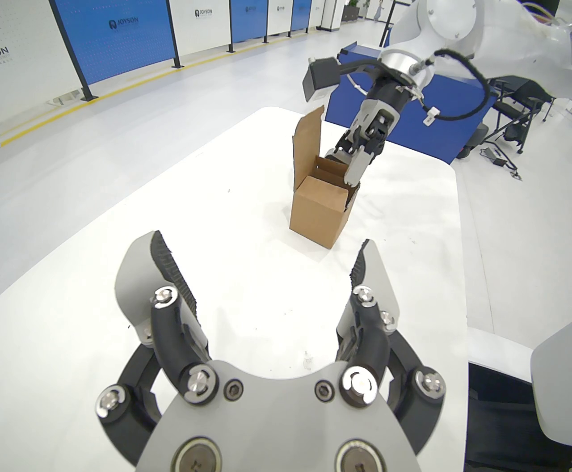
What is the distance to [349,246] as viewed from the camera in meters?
0.364

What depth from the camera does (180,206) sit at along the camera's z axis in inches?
15.13

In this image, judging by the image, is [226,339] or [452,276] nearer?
[226,339]

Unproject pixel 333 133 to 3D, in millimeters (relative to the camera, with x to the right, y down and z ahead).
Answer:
(164, -318, 621)

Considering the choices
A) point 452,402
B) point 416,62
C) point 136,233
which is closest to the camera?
point 452,402

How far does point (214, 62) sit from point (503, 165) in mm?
4220

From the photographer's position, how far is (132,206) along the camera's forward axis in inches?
14.70

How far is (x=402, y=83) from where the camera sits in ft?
0.894

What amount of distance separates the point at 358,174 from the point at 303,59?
193.62 inches

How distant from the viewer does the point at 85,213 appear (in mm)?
1236

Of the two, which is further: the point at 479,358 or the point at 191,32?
the point at 191,32

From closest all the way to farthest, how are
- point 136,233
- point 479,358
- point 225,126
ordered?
point 136,233
point 479,358
point 225,126

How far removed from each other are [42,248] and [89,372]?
53.35 inches

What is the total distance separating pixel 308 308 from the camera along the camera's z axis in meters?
0.291

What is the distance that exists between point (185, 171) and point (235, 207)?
0.152m

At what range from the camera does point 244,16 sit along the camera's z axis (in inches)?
143.86

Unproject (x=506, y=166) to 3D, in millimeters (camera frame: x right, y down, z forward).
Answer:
(2472, -817, 2127)

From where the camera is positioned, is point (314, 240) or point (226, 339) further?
point (314, 240)

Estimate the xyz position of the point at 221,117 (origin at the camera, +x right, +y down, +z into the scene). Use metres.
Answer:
(-0.570, -1.271, 2.152)

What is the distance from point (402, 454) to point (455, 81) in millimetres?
1123

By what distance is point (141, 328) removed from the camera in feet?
0.253

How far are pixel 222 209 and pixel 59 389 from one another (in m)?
0.316

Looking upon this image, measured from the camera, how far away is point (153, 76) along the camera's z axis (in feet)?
9.003
